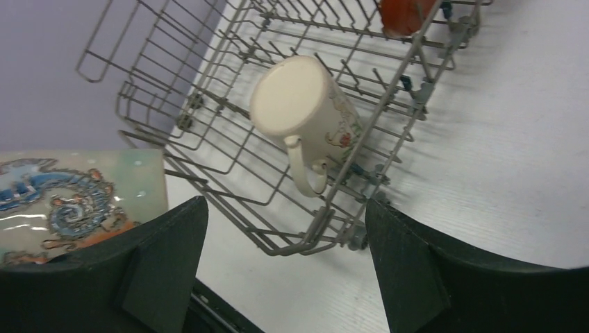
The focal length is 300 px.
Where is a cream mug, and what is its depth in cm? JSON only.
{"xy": [303, 114], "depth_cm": 31.4}
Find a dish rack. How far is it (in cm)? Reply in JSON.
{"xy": [215, 41], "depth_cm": 70.7}
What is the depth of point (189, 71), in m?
0.73
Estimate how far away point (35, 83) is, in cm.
53.1
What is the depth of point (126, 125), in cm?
66.6
